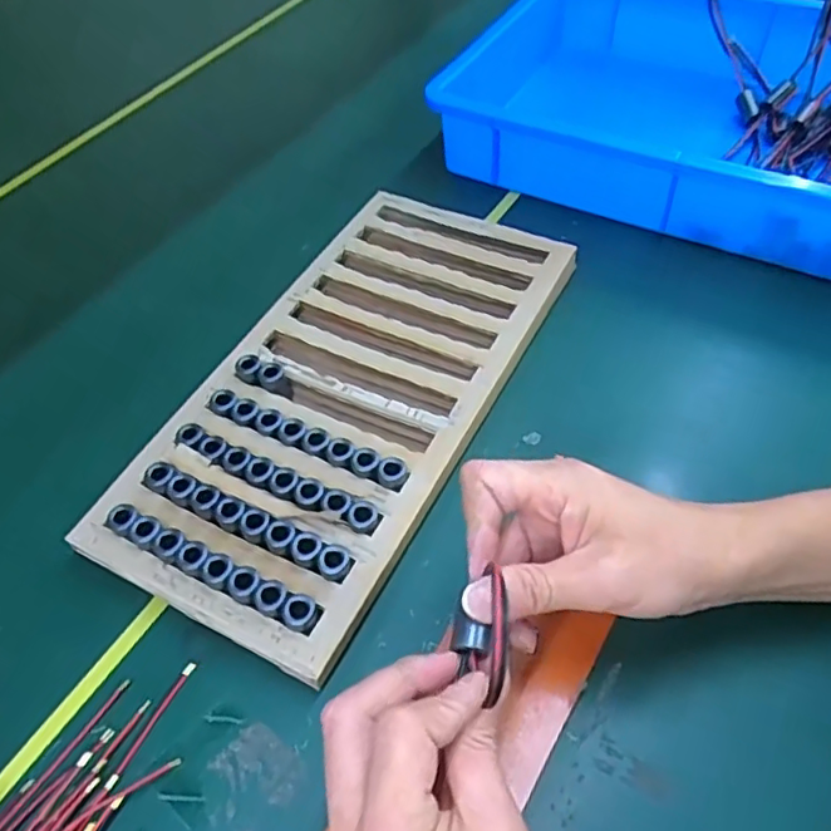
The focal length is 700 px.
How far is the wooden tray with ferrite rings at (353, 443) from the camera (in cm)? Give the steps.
Opposite edges: (447, 209), (194, 621)
Real span ≈ 32.4 cm
Span in the image = √((447 − 194)² + (621 − 209)²) = 483 px
Depth = focal length × real span ÷ span in the image = 700 × 32.4 ÷ 483 = 47.0 cm
